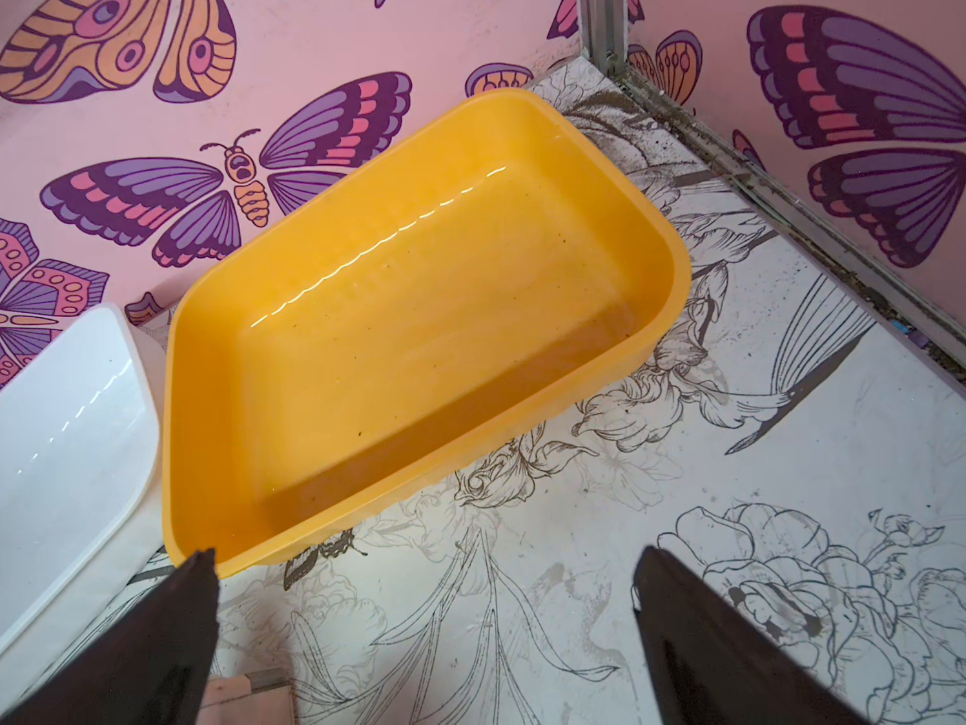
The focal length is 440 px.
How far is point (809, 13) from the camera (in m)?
0.26
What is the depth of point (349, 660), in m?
0.27
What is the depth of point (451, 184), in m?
0.40
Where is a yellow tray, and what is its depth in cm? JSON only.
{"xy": [478, 279], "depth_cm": 35.7}
